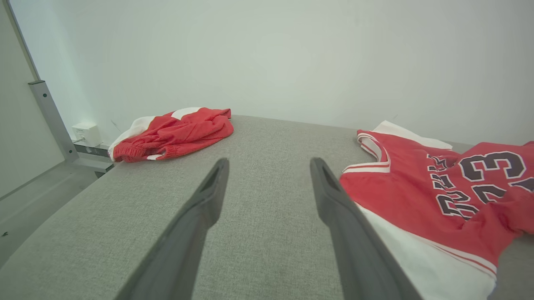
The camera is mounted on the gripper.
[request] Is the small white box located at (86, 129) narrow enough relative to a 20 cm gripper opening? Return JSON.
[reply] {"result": true}
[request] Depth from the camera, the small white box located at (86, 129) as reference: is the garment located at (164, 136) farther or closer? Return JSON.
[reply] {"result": "closer"}
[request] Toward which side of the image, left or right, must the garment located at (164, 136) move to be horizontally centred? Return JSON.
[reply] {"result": "right"}
